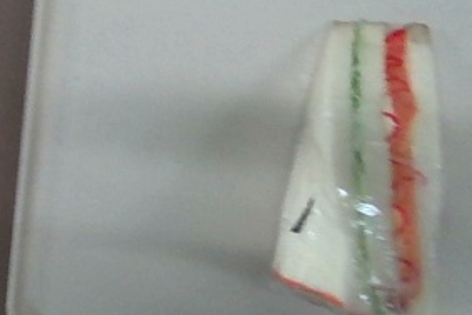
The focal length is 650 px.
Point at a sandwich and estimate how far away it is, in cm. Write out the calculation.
Position in the image: (364, 179)
Endpoints: (291, 173), (439, 179)
Apparent size = √((439 - 291)² + (179 - 173)²) = 148 px
Physical size ≈ 6.6 cm
Distance = focal length · physical size / apparent size = 650 · 6.6 / 148 = 29.0 cm
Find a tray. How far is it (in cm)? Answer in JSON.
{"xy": [147, 149], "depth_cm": 34.8}
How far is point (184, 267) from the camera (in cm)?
36.5
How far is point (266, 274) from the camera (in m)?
0.361
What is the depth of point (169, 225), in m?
0.359
